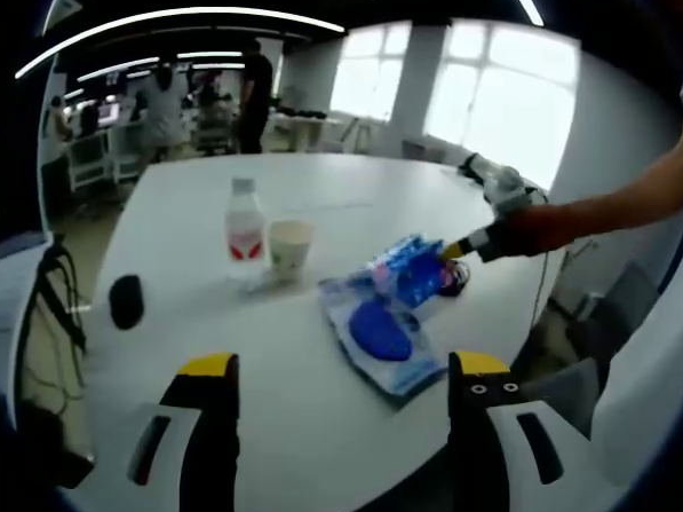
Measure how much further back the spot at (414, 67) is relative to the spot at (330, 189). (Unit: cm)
About 171.8 centimeters
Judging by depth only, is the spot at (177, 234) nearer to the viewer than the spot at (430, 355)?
No
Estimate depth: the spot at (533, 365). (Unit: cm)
About 109.0 centimeters
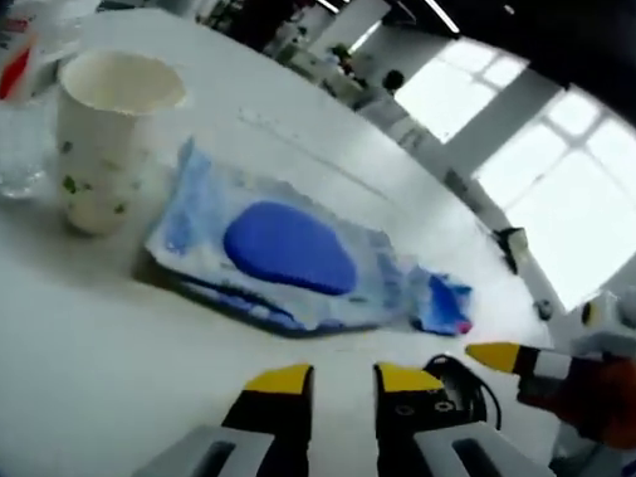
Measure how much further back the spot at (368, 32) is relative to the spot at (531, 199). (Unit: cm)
About 270.5 centimeters
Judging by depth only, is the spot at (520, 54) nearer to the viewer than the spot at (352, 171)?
No
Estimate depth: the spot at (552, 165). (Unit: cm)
About 173.6 centimeters
